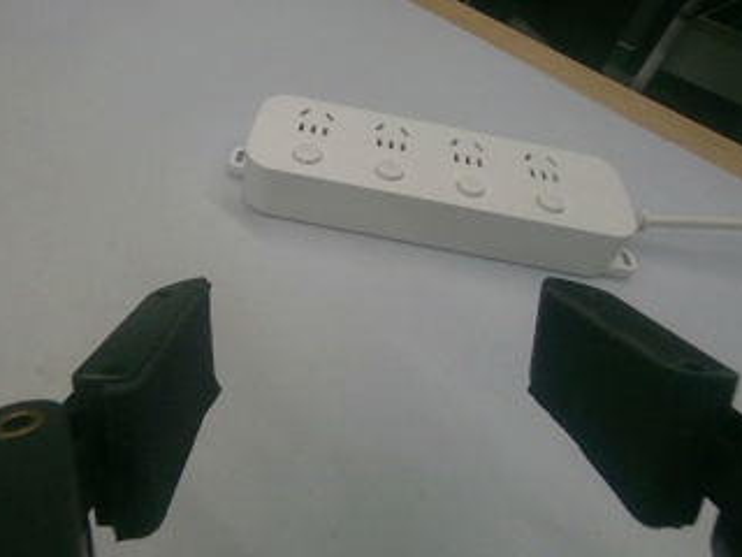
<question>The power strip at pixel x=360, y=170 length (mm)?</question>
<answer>approx. 199 mm</answer>
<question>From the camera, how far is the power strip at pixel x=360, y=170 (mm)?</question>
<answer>approx. 246 mm</answer>
